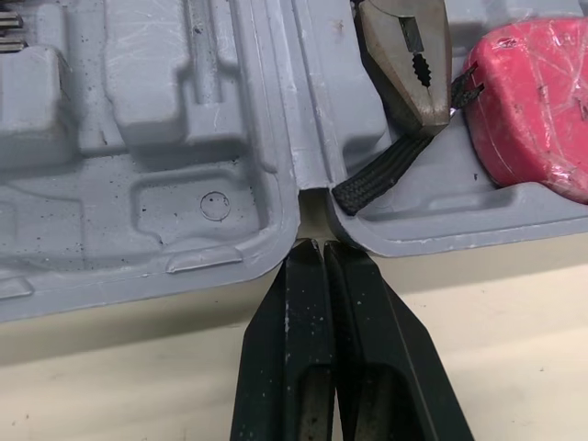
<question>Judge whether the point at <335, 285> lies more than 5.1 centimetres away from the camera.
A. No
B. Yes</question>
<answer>B. Yes</answer>
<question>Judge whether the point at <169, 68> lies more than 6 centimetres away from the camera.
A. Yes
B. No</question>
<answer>A. Yes</answer>
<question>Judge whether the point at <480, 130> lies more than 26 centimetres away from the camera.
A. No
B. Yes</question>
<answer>A. No</answer>
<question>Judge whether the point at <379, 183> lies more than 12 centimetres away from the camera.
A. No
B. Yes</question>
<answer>A. No</answer>
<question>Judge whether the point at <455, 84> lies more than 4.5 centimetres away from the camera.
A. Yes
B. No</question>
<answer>A. Yes</answer>
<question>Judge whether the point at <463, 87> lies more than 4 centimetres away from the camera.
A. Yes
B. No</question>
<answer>A. Yes</answer>
